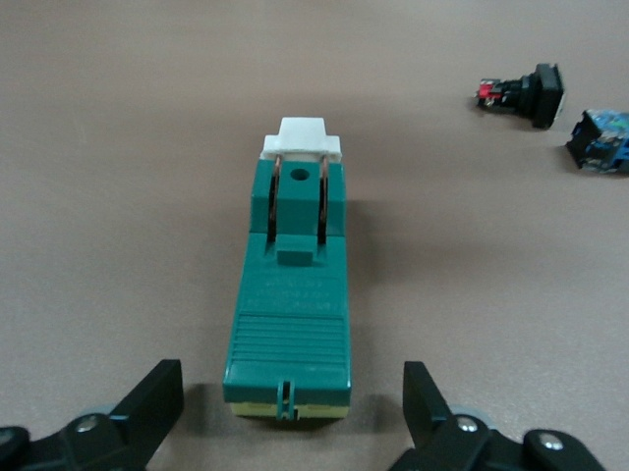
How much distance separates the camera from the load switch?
15.0 cm
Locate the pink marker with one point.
No pink marker in this image
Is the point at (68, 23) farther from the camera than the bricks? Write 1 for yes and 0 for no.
No bricks in this image
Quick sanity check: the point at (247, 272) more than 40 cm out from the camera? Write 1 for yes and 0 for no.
0
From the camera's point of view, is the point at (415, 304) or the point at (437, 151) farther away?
The point at (437, 151)
